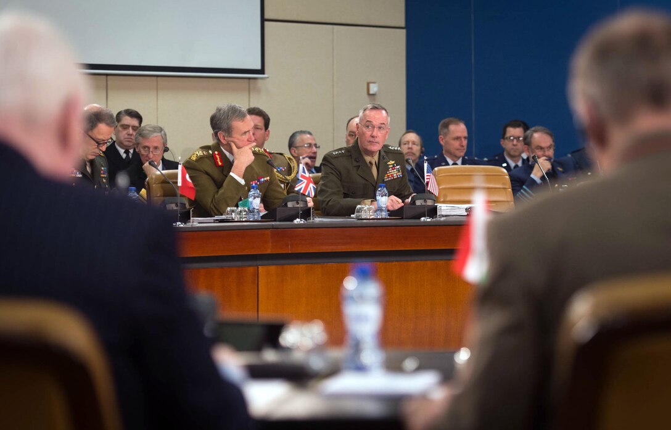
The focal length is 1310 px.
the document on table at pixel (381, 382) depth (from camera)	3.04 meters.
